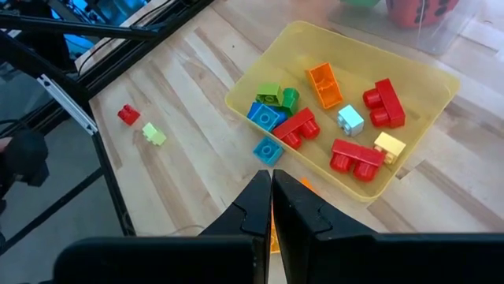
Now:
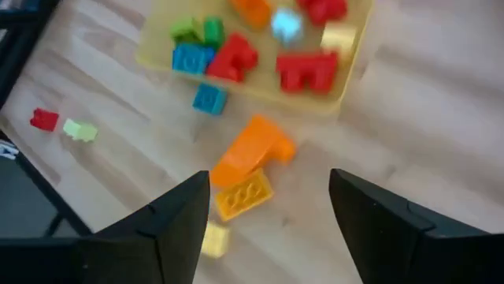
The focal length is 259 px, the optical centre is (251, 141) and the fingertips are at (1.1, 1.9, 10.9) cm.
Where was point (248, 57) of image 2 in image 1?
[310, 131]
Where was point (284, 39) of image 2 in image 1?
[345, 127]
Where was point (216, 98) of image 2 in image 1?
[274, 152]
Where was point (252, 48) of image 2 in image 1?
[316, 125]
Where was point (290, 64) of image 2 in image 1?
[343, 148]
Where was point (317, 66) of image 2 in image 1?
[365, 158]
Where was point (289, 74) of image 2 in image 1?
[340, 156]
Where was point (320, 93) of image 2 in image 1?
[360, 179]
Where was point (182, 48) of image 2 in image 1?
[262, 106]
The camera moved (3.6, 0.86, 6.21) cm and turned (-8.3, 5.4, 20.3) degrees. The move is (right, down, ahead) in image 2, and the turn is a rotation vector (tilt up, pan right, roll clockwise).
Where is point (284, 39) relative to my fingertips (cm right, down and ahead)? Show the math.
In image 1: (345, 127)
Lens distortion: small
Corrected for the turn = (345, 127) rotated by (8.3, -5.4, -20.3) degrees = (304, 63)
Parallax in y = 63 - 39 = 24 px
Pixels from centre = 63 - 141 = -78 px
Depth = (focal length × move down - pixels from centre × move ahead) / parallax = (259 × 0.86 - (-78) × 6.21) / 24 = (222.74 - (-484.38)) / 24 = 707.12 / 24 = 29.5 cm
Right of the camera = (x - centre x) × depth / focal length = (284 - 251) × 29.5 / 259 = 3.8 cm
Down from the camera = (y - centre y) × depth / focal length = (39 - 141) × 29.5 / 259 = -11.6 cm
Offset = (right, down, depth) - fingertips = (3.8, -11.6, 29.5) - (1.1, 1.9, 10.9) = (2.7, -13.5, 18.6) cm
If I closed now, would that point be between the fingertips? no
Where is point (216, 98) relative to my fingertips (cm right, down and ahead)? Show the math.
In image 1: (274, 152)
Lens distortion: small
Corrected for the turn = (274, 152) rotated by (8.3, -5.4, -20.3) degrees = (246, 111)
Parallax in x = 246 - 216 = 30 px
Pixels from centre = 246 - 251 = -5 px
Depth = (focal length × move right - pixels from centre × move ahead) / parallax = (259 × 3.6 - (-5) × 6.21) / 30 = (932.4 - (-31.05)) / 30 = 963.45 / 30 = 32.1 cm
Right of the camera = (x - centre x) × depth / focal length = (216 - 251) × 32.1 / 259 = -4.3 cm
Down from the camera = (y - centre y) × depth / focal length = (98 - 141) × 32.1 / 259 = -5.3 cm
Offset = (right, down, depth) - fingertips = (-4.3, -5.3, 32.1) - (1.1, 1.9, 10.9) = (-5.4, -7.2, 21.2) cm
If I closed now, would that point be between the fingertips? no
